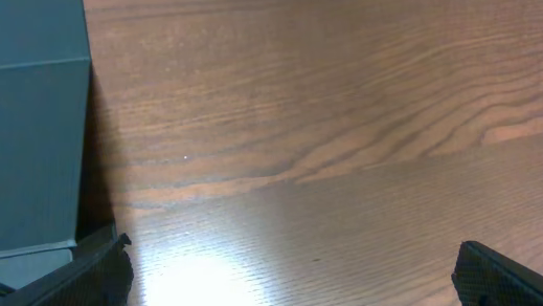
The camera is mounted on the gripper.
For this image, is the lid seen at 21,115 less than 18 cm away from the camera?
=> no
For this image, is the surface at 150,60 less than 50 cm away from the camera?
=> yes
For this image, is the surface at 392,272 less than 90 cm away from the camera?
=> yes
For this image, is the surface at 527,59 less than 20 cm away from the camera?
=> no
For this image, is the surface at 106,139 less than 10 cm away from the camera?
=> no
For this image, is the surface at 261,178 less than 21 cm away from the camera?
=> no
